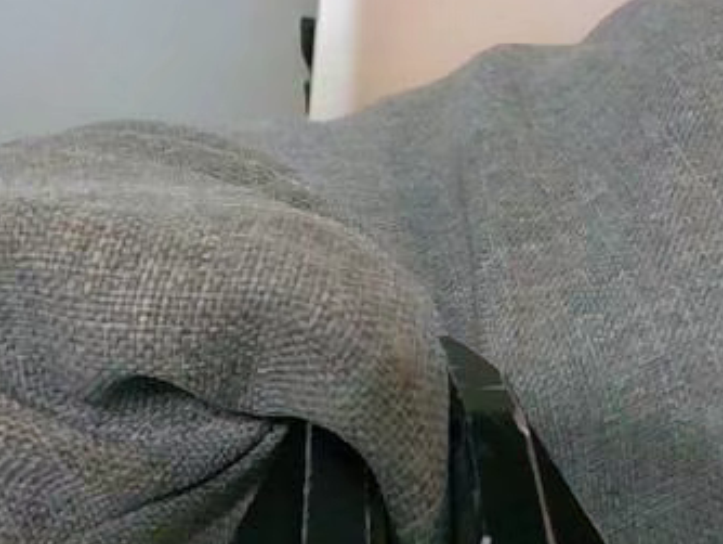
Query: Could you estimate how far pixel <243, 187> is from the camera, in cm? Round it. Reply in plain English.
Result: Relative to the camera, pixel <243, 187> sits at a depth of 11 cm.
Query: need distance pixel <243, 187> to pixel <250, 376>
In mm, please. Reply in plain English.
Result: Straight-line distance, pixel <243, 187> to pixel <250, 376>: 36 mm.
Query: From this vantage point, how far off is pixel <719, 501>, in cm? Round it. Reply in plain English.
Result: Measured from the camera, pixel <719, 501> is 9 cm away.
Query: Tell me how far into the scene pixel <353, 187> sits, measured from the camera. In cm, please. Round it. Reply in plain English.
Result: Pixel <353, 187> lies at roughly 14 cm from the camera.
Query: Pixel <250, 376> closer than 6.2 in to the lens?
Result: Yes
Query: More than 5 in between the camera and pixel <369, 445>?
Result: No
